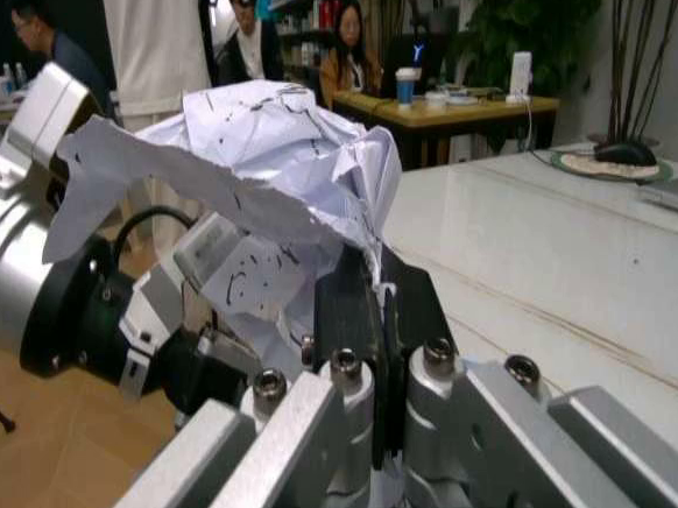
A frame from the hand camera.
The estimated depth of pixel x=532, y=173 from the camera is 780 millimetres.
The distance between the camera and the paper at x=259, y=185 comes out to 133 millimetres.
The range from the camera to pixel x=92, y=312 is 225 millimetres.
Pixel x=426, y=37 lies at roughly 1873 millimetres from the camera.
